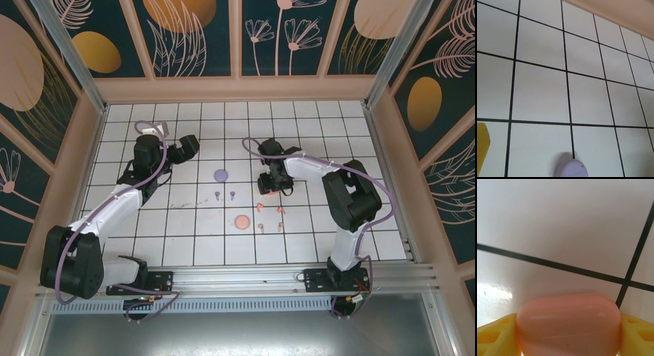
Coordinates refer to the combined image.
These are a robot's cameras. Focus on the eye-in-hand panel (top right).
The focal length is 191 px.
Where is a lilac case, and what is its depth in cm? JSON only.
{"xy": [570, 169], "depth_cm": 25.7}
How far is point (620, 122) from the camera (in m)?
0.38
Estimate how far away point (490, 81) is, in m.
0.27
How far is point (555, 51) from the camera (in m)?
0.37
